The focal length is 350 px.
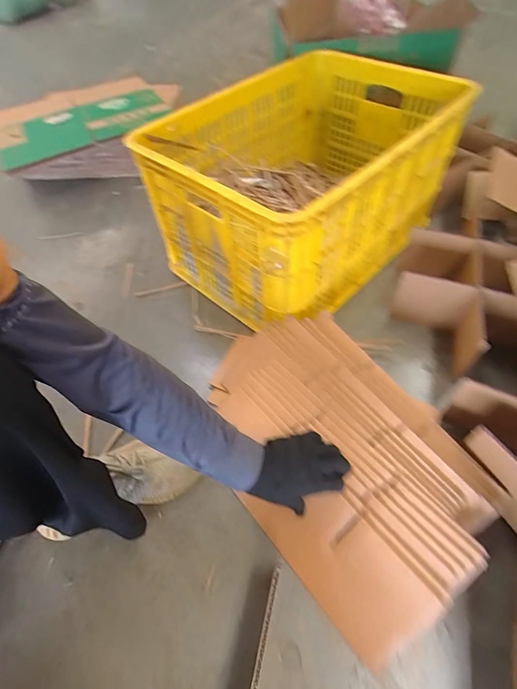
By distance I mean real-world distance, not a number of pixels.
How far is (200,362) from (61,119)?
3.049ft

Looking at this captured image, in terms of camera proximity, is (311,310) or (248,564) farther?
(311,310)

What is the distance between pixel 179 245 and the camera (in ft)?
2.520

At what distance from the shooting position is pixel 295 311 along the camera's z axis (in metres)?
0.642

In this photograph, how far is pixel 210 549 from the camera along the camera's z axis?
52.2 centimetres

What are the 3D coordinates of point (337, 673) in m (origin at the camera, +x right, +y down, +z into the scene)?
(0.097, 0.405, 0.437)

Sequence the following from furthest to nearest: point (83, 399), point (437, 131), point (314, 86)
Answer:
1. point (314, 86)
2. point (437, 131)
3. point (83, 399)

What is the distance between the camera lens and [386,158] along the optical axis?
54.7cm

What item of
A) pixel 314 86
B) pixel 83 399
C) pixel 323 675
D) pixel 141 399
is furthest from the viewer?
pixel 314 86

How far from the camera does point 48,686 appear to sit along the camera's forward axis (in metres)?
0.446

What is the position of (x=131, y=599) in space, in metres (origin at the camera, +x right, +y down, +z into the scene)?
(-0.178, 0.358, 0.498)

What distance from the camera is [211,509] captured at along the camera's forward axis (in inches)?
21.81

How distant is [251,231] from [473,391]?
1.351 feet

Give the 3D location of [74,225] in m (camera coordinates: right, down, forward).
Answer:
(-0.558, -0.360, 1.075)

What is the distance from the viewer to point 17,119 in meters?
1.104

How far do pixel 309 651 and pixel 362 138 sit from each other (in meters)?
1.009

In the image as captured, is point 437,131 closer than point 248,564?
No

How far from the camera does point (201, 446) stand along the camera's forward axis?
40.4 cm

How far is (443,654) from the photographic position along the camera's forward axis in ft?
1.457

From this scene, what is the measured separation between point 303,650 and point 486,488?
0.320m

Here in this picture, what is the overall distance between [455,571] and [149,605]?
15.90 inches

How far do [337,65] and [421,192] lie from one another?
0.345 metres
